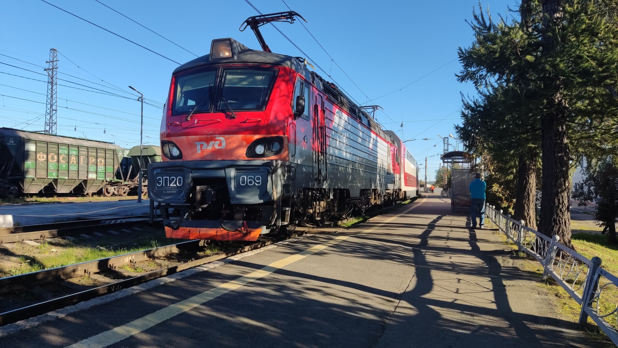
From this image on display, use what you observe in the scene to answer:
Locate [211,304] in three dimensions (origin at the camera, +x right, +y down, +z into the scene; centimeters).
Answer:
(-102, 137, 406)

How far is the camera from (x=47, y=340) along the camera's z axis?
3102 mm

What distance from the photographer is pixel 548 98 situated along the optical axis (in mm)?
7148

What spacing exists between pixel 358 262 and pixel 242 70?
3800 mm

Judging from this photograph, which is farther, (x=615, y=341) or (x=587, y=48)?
(x=587, y=48)

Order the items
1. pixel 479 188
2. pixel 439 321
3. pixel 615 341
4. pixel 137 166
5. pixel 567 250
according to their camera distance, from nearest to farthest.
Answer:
pixel 615 341
pixel 439 321
pixel 567 250
pixel 479 188
pixel 137 166

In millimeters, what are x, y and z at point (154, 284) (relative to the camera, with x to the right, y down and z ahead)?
(-1840, 1321, 4625)

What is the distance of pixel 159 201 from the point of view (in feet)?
21.2

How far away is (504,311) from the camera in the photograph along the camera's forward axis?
4246 mm

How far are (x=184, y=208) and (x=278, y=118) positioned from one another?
2.17 meters

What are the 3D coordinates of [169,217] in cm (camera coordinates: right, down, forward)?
(-243, 76, 674)

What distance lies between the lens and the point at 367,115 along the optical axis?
49.5 feet

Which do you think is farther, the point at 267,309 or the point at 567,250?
the point at 567,250

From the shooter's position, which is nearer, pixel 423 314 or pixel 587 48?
pixel 423 314

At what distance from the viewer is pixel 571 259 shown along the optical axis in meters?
5.03

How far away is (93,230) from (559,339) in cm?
901

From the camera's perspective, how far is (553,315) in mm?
4129

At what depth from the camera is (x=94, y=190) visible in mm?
22594

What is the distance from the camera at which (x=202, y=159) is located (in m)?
6.36

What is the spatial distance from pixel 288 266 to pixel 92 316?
2.83m

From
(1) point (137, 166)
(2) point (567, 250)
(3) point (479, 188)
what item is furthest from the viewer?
(1) point (137, 166)

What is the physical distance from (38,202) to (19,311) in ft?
54.2

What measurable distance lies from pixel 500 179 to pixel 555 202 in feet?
32.1
